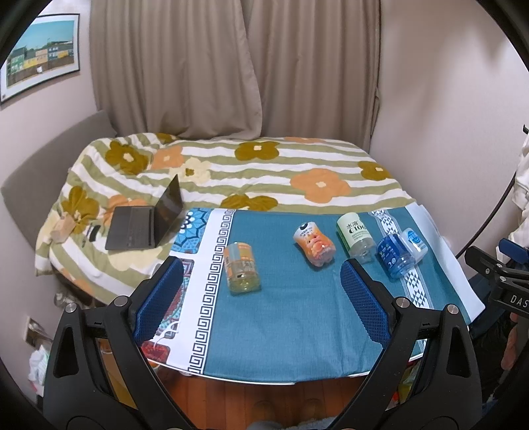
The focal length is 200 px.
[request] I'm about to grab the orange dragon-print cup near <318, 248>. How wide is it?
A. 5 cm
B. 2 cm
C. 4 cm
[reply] A. 5 cm
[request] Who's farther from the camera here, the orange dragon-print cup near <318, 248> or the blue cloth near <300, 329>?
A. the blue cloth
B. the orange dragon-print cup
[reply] B. the orange dragon-print cup
